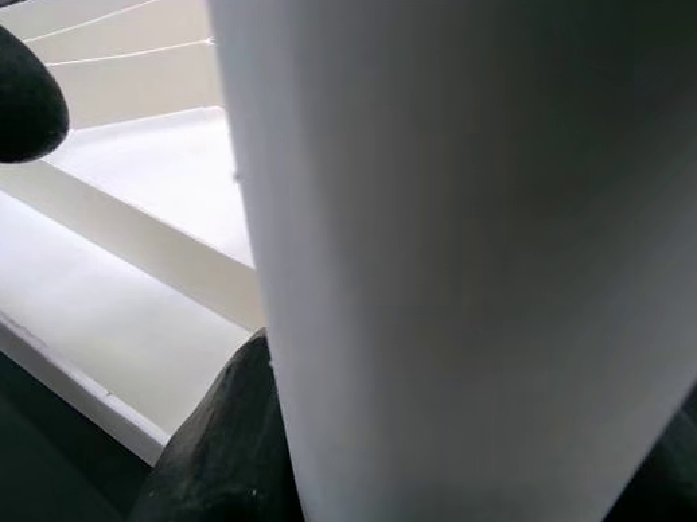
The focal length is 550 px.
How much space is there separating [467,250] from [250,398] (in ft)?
0.108

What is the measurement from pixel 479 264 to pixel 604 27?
2.0 cm

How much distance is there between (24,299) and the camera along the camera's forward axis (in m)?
0.196

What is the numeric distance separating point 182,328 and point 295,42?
0.485 feet

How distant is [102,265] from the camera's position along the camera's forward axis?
208 mm

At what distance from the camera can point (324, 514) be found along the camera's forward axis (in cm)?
6.1

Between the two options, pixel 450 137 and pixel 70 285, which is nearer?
pixel 450 137

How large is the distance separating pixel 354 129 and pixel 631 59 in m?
0.021

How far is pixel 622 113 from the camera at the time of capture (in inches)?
1.58

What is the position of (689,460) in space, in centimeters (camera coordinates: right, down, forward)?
(3.8, 2.2, 5.8)

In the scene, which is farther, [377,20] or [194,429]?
[194,429]

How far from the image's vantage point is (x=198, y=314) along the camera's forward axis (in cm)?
18.4

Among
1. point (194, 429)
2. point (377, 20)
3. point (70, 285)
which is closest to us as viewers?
point (377, 20)

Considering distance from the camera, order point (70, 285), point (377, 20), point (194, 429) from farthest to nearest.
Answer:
point (70, 285) > point (194, 429) > point (377, 20)

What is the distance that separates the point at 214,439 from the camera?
0.061 m

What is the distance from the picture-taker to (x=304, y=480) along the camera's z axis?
0.202ft

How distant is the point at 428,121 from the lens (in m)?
0.043

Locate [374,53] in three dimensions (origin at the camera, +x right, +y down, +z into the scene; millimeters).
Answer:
(2, -16, 42)

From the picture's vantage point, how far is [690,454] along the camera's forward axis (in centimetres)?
5.9

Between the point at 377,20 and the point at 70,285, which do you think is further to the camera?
the point at 70,285

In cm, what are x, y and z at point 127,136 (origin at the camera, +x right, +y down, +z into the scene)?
(-10.9, -6.2, 27.7)

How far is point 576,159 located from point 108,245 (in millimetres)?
202

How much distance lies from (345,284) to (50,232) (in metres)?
0.212
